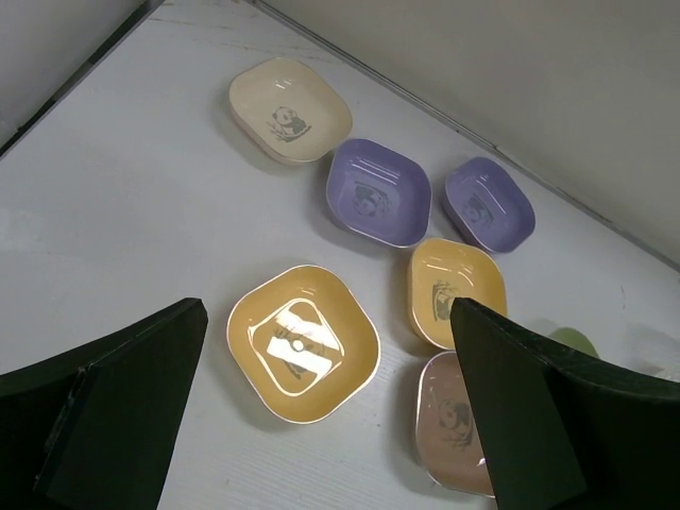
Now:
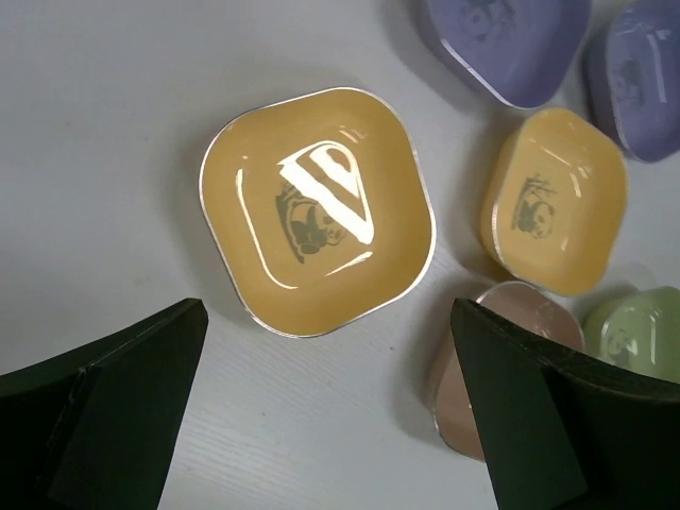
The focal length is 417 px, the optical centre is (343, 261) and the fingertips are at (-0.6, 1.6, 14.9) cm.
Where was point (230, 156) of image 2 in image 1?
[241, 321]
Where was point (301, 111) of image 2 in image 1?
[275, 286]
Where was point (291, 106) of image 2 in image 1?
[269, 285]
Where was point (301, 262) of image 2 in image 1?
[299, 379]
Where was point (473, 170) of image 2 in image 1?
[394, 290]
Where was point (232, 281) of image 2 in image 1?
[259, 395]
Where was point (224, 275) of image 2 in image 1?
[253, 398]
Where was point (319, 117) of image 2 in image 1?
[286, 286]
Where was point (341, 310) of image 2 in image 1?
[333, 401]
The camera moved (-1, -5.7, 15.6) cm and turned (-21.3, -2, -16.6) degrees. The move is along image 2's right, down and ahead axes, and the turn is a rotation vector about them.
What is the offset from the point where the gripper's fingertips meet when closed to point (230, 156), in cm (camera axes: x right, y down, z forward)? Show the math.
Same point in image 1: (241, 321)
Lens distortion: small
With the camera's turn undone = (241, 321) rotated by (21.3, 2, 16.6) degrees = (263, 135)
Parallax in x = 263 - 230 = 33 px
Pixels from centre = 263 - 343 = -80 px
Depth = (focal length * move right - pixels from centre * move ahead) / parallax = (417 * (-1) - (-80) * 15.6) / 33 = (-417 - (-1248)) / 33 = 831 / 33 = 25.2 cm
Right of the camera = (x - centre x) * depth / focal length = (230 - 343) * 25.2 / 417 = -6.8 cm
Down from the camera = (y - centre y) * depth / focal length = (156 - 261) * 25.2 / 417 = -6.3 cm
Offset = (right, down, depth) - fingertips = (-6.8, -6.3, 25.2) - (-0.6, 1.6, 14.9) = (-6.2, -7.9, 10.3) cm
If I closed now, would that point be between the fingertips? no
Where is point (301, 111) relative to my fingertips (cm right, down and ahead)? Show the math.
Same point in image 1: (275, 286)
Lens distortion: small
With the camera's turn undone = (275, 286) rotated by (21.3, 2, 16.6) degrees = (305, 109)
Parallax in x = 305 - 301 = 4 px, too small to triangulate
Depth by eye: about 25.9 cm
Right of the camera = (x - centre x) * depth / focal length = (301 - 343) * 25.9 / 417 = -2.6 cm
Down from the camera = (y - centre y) * depth / focal length = (111 - 261) * 25.9 / 417 = -9.3 cm
Offset = (right, down, depth) - fingertips = (-2.6, -9.3, 25.9) - (-0.6, 1.6, 14.9) = (-2.0, -10.9, 11.0) cm
If I closed now, would that point be between the fingertips? no
